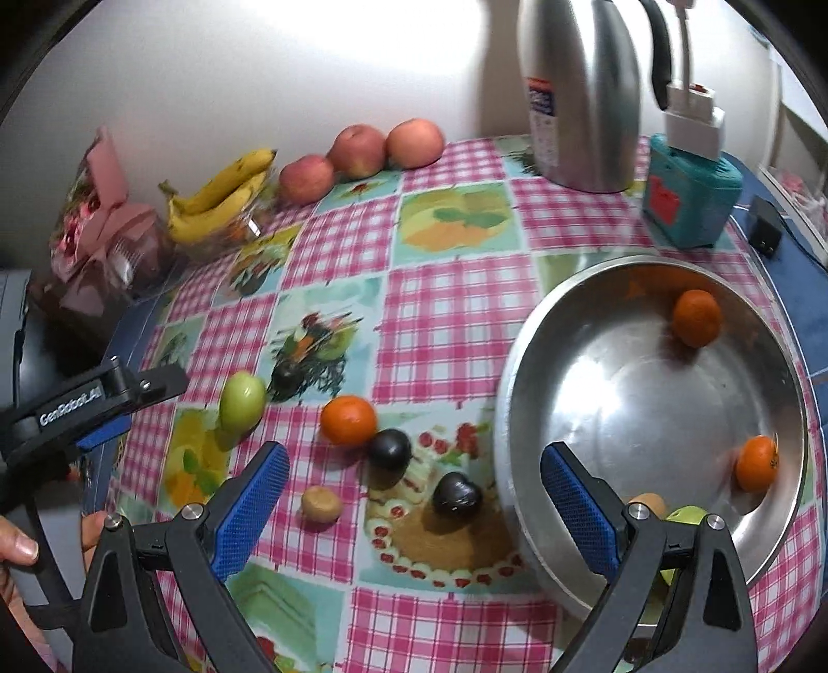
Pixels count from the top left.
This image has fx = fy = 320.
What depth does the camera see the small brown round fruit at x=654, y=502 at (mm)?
118 mm

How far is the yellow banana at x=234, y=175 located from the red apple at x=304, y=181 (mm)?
119 mm

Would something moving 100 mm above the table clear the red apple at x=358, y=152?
Yes

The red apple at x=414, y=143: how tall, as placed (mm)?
56 mm

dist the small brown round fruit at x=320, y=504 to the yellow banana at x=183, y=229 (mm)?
454 mm

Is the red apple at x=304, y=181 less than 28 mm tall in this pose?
No

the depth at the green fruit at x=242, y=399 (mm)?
218 mm

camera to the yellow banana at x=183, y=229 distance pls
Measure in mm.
365 mm

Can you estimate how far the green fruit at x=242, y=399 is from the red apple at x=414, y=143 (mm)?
339 mm

